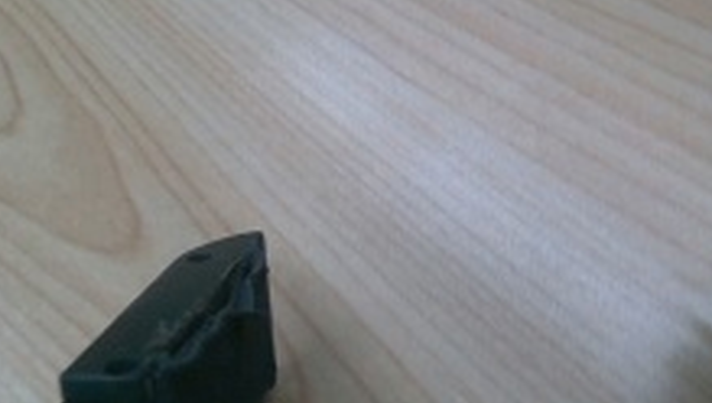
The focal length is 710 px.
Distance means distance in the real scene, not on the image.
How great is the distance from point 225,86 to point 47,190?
36 millimetres

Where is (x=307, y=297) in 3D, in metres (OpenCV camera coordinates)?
(-0.007, 0.015, 0.115)

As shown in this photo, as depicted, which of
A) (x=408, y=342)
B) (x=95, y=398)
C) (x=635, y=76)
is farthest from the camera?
(x=635, y=76)

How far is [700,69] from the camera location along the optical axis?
0.430 ft

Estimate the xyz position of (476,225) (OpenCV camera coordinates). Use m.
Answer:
(0.021, 0.004, 0.119)

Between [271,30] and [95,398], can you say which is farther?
[271,30]

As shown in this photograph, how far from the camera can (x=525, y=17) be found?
0.142 metres

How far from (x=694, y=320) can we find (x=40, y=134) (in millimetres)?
119

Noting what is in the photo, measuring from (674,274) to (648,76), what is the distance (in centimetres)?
4.2

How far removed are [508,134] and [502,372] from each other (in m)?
0.045

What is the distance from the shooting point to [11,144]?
137mm

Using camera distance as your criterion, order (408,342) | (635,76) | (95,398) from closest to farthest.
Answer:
(95,398)
(408,342)
(635,76)

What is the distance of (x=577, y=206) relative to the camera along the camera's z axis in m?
0.119

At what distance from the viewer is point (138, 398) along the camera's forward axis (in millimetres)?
63

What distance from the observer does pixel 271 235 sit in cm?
12.2

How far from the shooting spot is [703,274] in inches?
4.31

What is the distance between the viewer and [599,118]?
128 millimetres

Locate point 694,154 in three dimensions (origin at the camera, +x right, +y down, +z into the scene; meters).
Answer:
(0.061, -0.009, 0.122)

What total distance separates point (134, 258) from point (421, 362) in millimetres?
50

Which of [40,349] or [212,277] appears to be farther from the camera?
[40,349]

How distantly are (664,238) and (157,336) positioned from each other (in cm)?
8.4

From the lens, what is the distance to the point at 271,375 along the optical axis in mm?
108

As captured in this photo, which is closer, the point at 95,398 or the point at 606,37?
the point at 95,398
